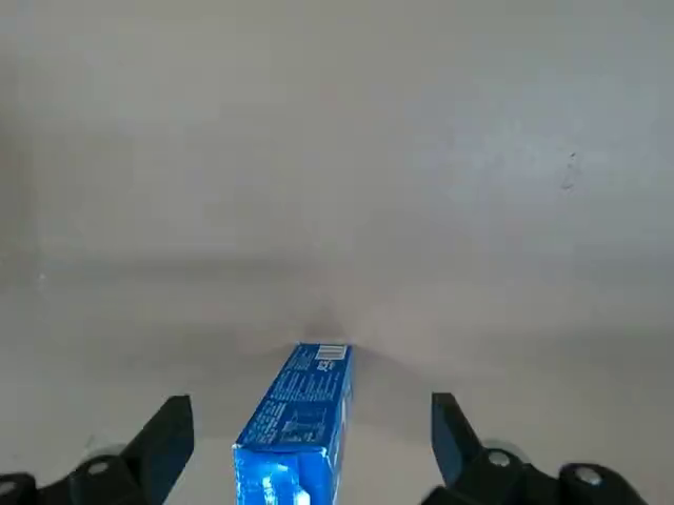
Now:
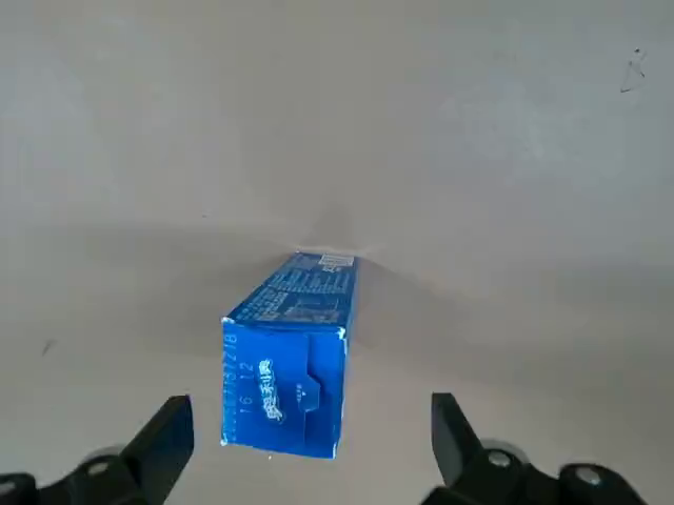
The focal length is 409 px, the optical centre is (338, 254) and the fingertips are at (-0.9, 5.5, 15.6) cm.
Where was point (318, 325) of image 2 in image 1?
[306, 445]
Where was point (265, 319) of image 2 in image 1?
[266, 440]
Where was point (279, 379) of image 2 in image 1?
[278, 491]
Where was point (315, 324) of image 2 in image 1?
[304, 444]
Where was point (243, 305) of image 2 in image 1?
[250, 425]
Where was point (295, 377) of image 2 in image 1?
[290, 488]
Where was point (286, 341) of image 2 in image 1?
[282, 462]
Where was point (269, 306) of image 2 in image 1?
[270, 422]
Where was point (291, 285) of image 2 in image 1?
[289, 393]
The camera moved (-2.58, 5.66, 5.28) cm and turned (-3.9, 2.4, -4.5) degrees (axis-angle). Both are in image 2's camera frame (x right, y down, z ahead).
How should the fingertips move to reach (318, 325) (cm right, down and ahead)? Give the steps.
In image 1: (306, 445)
Lens distortion: small
Corrected for the turn = (306, 445) rotated by (3.9, -2.4, 4.5) degrees = (276, 409)
Disparity in y = 409 - 325 = 84 px
Pixels from centre = 409 - 254 = 155 px
Depth = (focal length · move down - pixels from centre · move ahead) / disparity = (409 · 5.66 - 155 · 5.28) / 84 = (2314.94 - 818.4) / 84 = 1496.54 / 84 = 17.8 cm
Right of the camera = (x - centre x) · depth / focal length = (318 - 338) · 17.8 / 409 = -0.9 cm
Down from the camera = (y - centre y) · depth / focal length = (325 - 254) · 17.8 / 409 = 3.1 cm
Offset = (right, down, depth) - fingertips = (-0.9, 3.1, 17.8) - (-0.9, 5.5, 15.6) = (0.0, -2.4, 2.2) cm
Between the fingers? no
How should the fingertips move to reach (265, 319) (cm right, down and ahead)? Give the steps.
In image 1: (266, 440)
Lens distortion: small
Corrected for the turn = (266, 440) rotated by (3.9, -2.4, 4.5) degrees = (237, 402)
Disparity in y = 402 - 319 = 83 px
Pixels from centre = 402 - 254 = 148 px
Depth = (focal length · move down - pixels from centre · move ahead) / disparity = (409 · 5.66 - 148 · 5.28) / 83 = (2314.94 - 781.44) / 83 = 1533.5 / 83 = 18.5 cm
Right of the camera = (x - centre x) · depth / focal length = (265 - 338) · 18.5 / 409 = -3.3 cm
Down from the camera = (y - centre y) · depth / focal length = (319 - 254) · 18.5 / 409 = 2.9 cm
Offset = (right, down, depth) - fingertips = (-3.3, 2.9, 18.5) - (-0.9, 5.5, 15.6) = (-2.4, -2.6, 2.9) cm
Between the fingers? no
